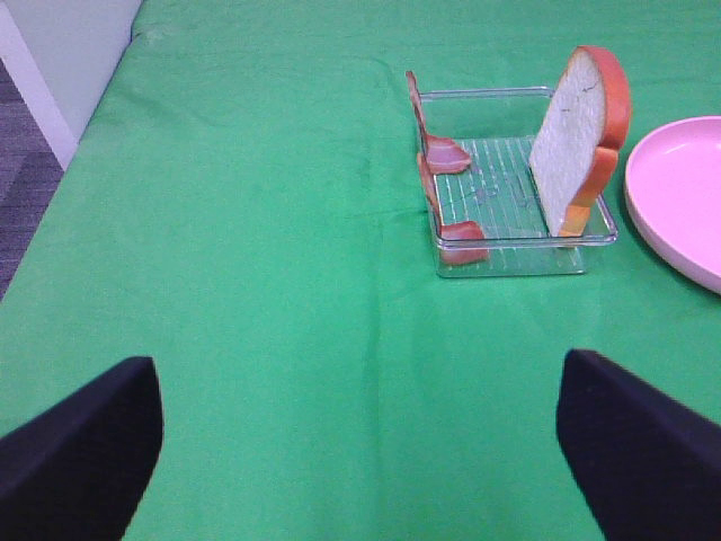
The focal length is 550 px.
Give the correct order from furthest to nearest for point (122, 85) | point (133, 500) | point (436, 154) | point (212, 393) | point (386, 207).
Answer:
point (122, 85)
point (436, 154)
point (386, 207)
point (212, 393)
point (133, 500)

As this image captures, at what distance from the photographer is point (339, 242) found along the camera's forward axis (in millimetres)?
468

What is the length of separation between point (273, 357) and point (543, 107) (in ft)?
1.121

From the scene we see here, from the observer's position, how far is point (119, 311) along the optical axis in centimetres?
42.7

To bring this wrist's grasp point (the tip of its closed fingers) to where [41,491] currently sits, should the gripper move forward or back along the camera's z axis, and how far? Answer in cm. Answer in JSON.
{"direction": "back", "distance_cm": 4.4}

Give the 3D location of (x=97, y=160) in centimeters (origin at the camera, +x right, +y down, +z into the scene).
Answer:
(-25.4, -8.3, 54.5)

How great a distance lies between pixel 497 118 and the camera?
540 millimetres

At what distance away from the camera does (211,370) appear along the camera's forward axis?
1.290 ft

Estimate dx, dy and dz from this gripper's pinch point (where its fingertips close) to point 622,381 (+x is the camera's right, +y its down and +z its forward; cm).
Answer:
(4.8, -0.7, -1.9)

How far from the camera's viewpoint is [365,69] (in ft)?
2.098

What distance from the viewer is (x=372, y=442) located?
1.171ft

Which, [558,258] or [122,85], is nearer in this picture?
[558,258]

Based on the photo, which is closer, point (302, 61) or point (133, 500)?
point (133, 500)

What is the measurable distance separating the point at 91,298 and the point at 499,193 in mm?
352

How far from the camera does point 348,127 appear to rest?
1.871 feet

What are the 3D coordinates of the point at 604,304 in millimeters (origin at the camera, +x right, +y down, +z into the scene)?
(185, 45, 422)

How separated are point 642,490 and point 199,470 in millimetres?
311

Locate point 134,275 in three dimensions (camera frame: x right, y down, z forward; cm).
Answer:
(-18.0, 2.4, 45.0)

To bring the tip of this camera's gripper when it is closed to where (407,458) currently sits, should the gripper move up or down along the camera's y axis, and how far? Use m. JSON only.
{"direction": "down", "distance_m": 0.101}

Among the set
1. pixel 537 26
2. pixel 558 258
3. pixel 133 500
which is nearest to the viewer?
pixel 133 500

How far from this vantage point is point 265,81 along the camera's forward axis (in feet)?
2.057

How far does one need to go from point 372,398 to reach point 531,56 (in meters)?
0.463

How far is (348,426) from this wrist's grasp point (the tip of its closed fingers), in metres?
0.258

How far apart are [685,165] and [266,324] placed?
1.304 ft

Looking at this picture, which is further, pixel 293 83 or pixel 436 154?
pixel 293 83

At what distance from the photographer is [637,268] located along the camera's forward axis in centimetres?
44.4

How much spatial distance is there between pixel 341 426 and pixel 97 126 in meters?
0.415
